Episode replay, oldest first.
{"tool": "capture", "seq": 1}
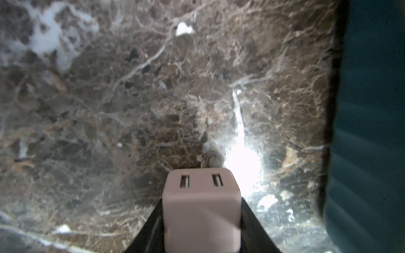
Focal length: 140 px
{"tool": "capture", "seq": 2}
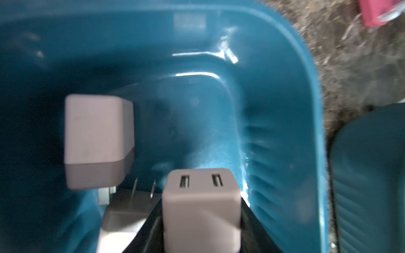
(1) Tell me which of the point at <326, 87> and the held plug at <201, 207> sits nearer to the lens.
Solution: the held plug at <201, 207>
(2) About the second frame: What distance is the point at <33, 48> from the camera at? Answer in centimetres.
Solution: about 6.5 cm
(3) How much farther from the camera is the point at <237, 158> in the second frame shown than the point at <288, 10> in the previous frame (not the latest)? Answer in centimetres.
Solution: 6.6 cm
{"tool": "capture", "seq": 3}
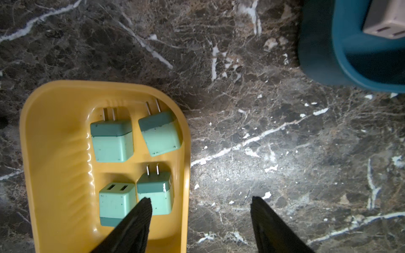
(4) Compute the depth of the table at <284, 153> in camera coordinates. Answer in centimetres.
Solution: about 18.9 cm
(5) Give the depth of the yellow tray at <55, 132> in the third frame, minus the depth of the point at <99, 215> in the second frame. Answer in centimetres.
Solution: 4.6 cm
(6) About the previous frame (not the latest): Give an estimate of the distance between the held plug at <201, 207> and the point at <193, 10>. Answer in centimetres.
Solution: about 8.7 cm
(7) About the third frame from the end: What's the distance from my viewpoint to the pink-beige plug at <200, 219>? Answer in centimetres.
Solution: about 6.7 cm
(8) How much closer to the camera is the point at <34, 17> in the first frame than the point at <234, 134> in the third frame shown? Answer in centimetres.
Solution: 12.4 cm
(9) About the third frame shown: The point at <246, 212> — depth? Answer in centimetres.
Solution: about 20.4 cm
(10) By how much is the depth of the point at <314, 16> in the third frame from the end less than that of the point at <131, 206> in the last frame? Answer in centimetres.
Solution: 11.2 cm
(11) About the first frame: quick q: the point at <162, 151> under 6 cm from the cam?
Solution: nope
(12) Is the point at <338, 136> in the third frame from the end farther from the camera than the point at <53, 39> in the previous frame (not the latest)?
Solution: yep
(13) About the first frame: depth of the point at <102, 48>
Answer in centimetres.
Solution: about 7.0 cm
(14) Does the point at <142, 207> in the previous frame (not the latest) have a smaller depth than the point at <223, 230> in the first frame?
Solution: nope
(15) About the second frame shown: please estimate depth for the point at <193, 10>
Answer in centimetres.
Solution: about 6.5 cm
